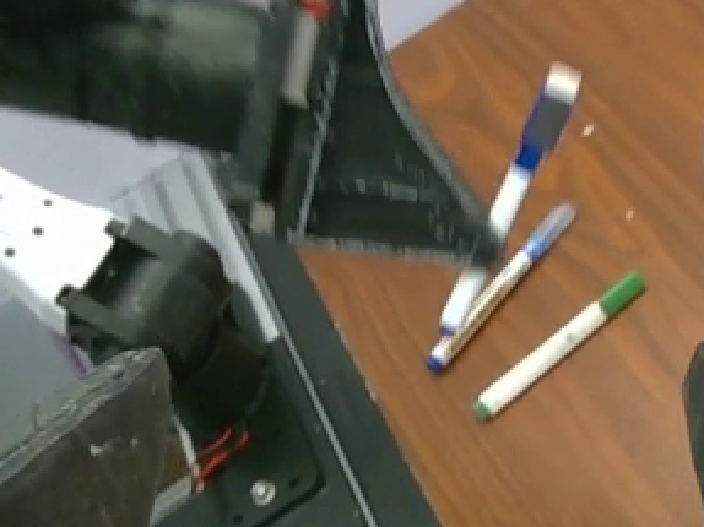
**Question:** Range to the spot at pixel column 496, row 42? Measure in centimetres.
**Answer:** 75.8 centimetres.

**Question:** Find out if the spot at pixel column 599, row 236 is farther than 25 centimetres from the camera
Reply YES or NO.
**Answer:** YES.

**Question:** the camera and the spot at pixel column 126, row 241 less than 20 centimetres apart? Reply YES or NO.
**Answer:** NO.

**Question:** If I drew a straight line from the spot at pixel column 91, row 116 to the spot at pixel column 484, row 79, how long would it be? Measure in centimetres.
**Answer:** 45.3 centimetres.

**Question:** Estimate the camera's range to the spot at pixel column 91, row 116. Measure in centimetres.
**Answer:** 33.5 centimetres.

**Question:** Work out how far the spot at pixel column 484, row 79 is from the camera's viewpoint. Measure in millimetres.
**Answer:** 736 millimetres.

